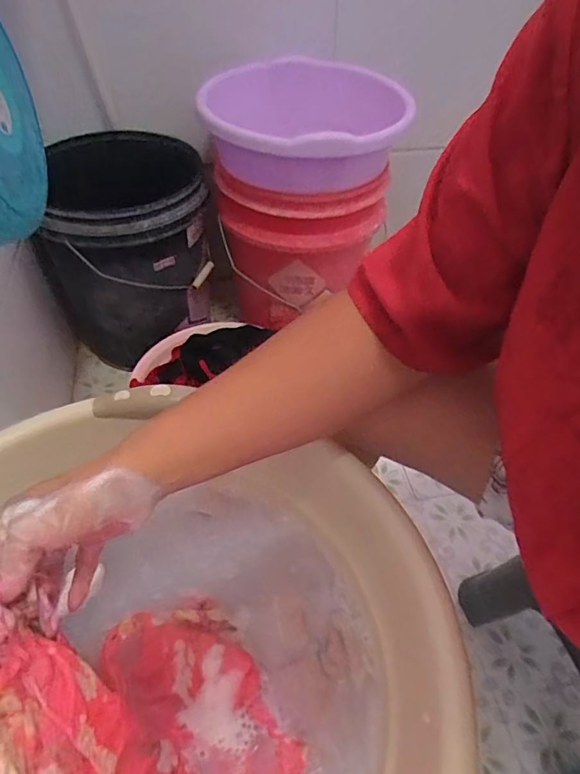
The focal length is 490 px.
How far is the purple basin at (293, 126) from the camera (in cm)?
83.5
